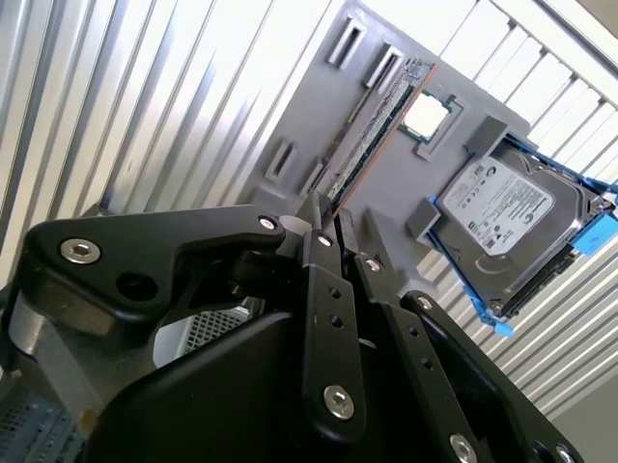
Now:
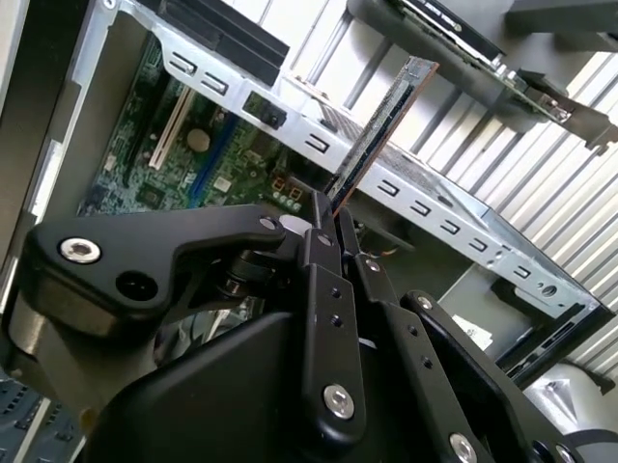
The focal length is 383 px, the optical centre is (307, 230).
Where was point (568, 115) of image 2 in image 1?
hidden
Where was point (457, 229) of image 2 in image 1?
hidden
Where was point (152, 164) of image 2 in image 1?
hidden
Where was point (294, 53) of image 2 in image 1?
hidden
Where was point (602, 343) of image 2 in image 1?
hidden
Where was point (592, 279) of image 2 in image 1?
hidden
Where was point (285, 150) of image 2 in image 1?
hidden
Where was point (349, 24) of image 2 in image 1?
hidden
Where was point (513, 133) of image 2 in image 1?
hidden
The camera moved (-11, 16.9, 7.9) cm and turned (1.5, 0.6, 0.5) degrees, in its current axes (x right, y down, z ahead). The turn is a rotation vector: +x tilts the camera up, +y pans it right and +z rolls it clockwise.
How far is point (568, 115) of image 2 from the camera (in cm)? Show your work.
In image 1: hidden, so can't triangulate
Estimated depth ≈ 27.3 cm
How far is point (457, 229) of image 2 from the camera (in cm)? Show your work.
In image 1: hidden, so can't triangulate
Estimated depth ≈ 21.1 cm
